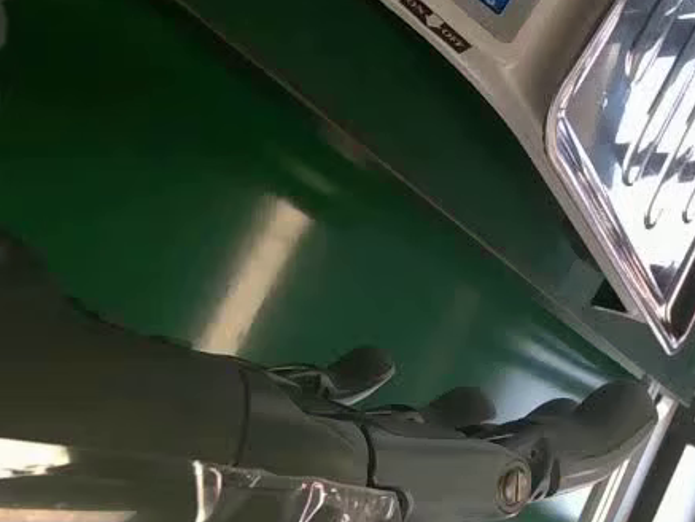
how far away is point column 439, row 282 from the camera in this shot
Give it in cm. The depth is 37.9 cm.
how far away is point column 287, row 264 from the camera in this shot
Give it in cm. The depth is 30.7 cm.
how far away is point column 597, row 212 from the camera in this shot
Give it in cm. The depth is 28.3 cm.
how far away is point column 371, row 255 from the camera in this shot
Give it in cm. The depth is 33.8 cm.
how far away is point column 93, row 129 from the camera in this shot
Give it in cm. The depth is 24.0 cm.
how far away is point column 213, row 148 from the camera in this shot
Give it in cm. The depth is 26.9 cm.
